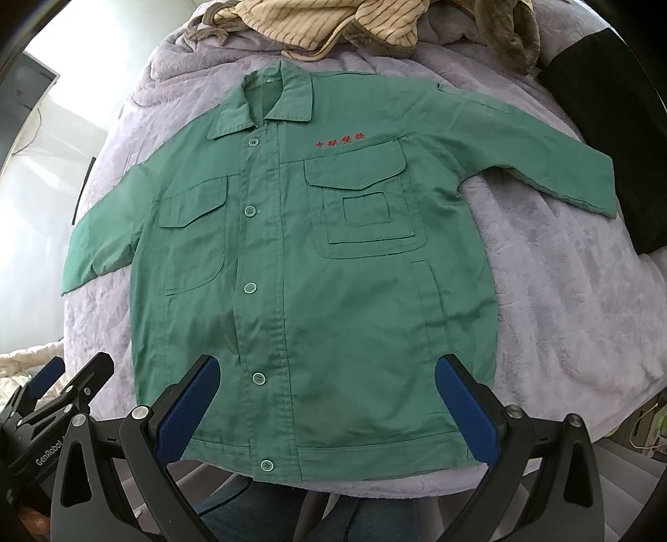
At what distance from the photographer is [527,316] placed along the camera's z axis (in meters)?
0.239

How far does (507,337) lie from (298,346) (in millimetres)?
247

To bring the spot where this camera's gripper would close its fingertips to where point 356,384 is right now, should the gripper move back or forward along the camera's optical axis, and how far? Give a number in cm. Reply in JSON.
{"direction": "forward", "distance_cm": 13.0}

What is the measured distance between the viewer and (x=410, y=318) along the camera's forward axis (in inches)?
10.34

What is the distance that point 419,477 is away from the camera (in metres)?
0.233

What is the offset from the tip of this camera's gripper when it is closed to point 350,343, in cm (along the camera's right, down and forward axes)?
(2.1, 2.9, 14.2)

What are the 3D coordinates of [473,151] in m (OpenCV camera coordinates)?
(0.194, -0.176, 0.277)

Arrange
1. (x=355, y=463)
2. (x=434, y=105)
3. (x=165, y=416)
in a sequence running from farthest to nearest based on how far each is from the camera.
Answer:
(x=434, y=105), (x=355, y=463), (x=165, y=416)

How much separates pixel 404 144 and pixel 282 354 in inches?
11.91

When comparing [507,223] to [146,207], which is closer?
[507,223]

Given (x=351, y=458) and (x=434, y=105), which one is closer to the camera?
(x=351, y=458)

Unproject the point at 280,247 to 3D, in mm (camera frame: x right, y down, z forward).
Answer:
(-58, -41, 305)

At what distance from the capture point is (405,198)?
28.7cm

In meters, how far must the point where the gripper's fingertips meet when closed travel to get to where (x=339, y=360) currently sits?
0.148

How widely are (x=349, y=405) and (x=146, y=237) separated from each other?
1.299 ft

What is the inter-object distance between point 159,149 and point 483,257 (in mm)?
575

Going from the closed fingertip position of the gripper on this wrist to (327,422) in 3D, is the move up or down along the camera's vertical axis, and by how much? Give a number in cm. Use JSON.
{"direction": "down", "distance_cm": 11.6}

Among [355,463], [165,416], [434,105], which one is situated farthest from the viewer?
[434,105]

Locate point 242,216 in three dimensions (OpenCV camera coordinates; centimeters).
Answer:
(-11.4, -8.6, 31.9)

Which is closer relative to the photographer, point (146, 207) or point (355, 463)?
point (355, 463)

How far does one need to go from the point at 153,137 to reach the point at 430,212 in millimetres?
593

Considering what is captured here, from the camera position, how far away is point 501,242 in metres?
0.263

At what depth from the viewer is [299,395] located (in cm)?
26.6

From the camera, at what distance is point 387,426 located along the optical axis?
24.1cm

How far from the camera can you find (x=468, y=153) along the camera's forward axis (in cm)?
27.9

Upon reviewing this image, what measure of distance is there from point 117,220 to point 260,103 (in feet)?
1.174

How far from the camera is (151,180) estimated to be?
36.9 centimetres
